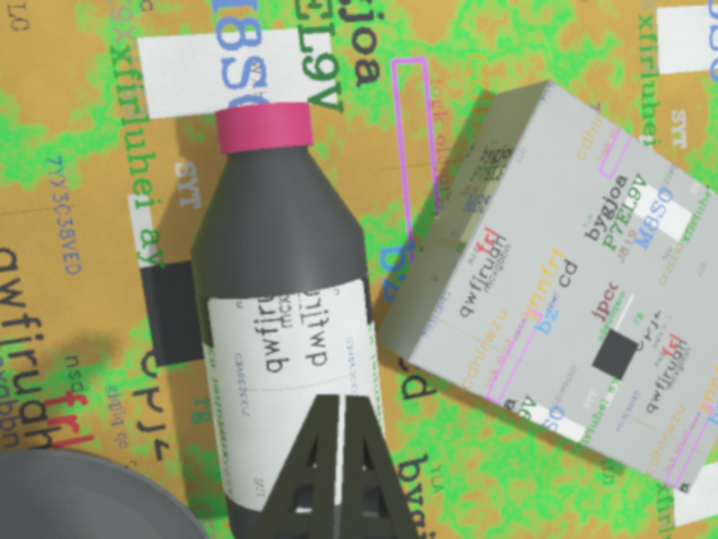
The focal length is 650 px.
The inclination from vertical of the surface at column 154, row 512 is 63 deg.
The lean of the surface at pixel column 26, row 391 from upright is 90 deg.
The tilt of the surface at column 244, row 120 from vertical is 58 deg.
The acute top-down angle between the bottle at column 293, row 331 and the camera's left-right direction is 84 deg.
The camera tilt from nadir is 18 deg.
